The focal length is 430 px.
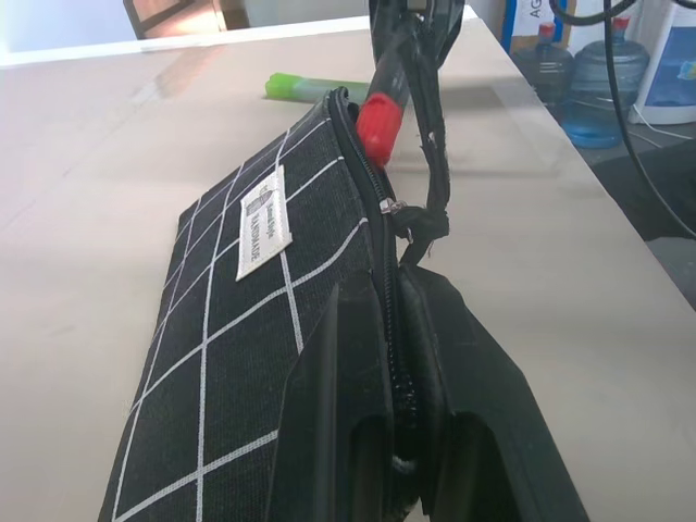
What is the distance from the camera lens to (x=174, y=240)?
11.10 inches

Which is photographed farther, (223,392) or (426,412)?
(223,392)

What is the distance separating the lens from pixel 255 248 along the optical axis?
6.54 inches

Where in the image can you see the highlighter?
(310, 85)

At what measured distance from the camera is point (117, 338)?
0.223 meters

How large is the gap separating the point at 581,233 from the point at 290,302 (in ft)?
0.615

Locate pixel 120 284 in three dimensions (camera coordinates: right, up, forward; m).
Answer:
(-0.137, -0.013, 0.257)

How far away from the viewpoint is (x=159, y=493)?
0.424 ft

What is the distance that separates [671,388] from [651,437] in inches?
0.98

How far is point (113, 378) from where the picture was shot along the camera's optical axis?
20.3cm

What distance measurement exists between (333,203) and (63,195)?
0.319m

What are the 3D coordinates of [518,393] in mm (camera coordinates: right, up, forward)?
(24, -19, 61)

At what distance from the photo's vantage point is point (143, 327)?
0.227 metres

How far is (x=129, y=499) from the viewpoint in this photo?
5.48 inches

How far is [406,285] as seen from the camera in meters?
0.082

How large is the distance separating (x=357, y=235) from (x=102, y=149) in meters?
0.398

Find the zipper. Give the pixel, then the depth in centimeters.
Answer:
(383,207), 11.4 centimeters

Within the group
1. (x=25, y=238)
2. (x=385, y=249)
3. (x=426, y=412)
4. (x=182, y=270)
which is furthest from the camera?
(x=25, y=238)

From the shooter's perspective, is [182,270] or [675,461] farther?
[182,270]
